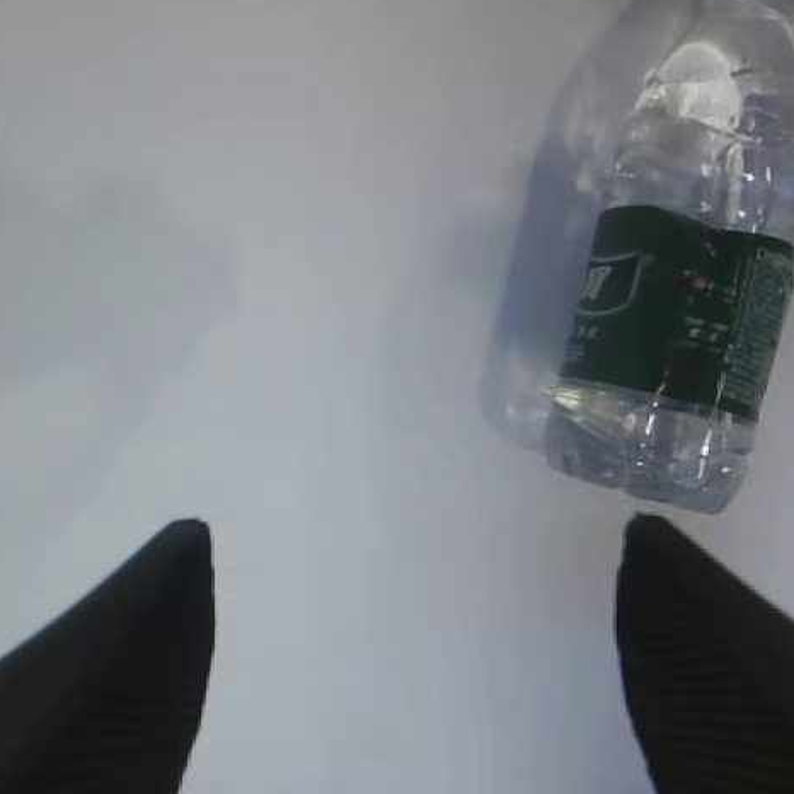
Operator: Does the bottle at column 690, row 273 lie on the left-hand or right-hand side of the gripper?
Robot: Right.
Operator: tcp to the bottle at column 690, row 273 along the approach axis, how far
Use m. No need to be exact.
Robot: 0.13 meters.
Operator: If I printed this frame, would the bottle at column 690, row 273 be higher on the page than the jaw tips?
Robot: Yes.
